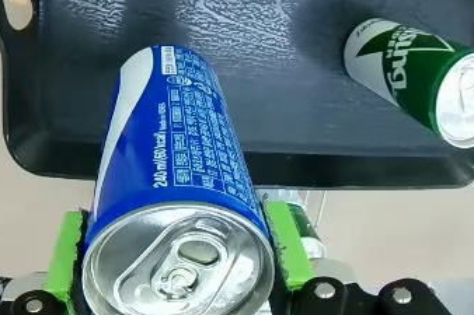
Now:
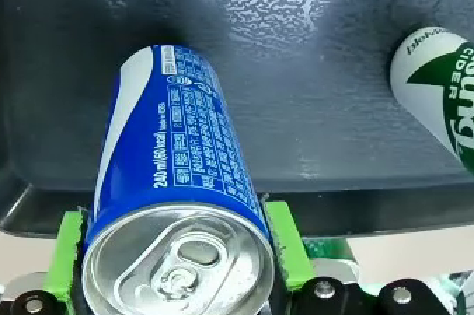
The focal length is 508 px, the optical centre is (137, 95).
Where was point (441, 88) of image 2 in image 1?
[380, 53]
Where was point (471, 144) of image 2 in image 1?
[403, 85]
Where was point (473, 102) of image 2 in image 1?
[403, 56]
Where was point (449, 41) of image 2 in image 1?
[389, 25]
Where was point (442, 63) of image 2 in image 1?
[382, 37]
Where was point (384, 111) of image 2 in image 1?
[341, 87]
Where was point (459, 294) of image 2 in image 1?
hidden
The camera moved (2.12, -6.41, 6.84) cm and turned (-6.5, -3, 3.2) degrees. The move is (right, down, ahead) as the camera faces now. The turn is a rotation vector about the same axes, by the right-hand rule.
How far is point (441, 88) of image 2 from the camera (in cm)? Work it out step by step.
Same point in image 1: (380, 53)
Lens distortion: too large to triangulate
Estimated depth ≈ 21.6 cm
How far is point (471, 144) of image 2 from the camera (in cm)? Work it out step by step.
Same point in image 1: (403, 85)
Lens distortion: too large to triangulate
Estimated depth ≈ 18.8 cm
